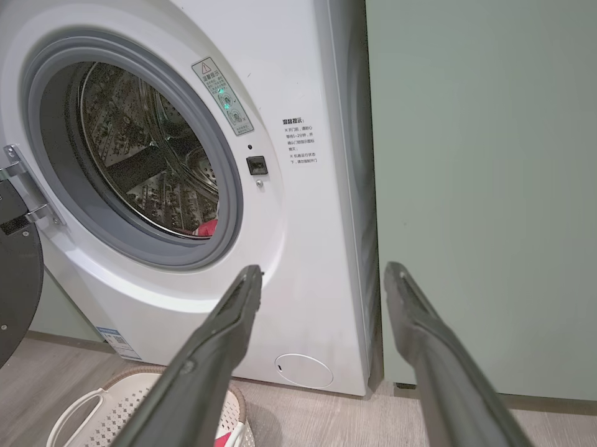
Can you tell how far pixel (340, 50) is from the camera? Answer in a sentence.
Pixel (340, 50) has a depth from the camera of 11 inches.
Assess if pixel (431, 270) is at a larger distance from the camera than pixel (561, 404).
No.
Tell me if pixel (101, 365) is farther away than pixel (423, 204).
Yes.
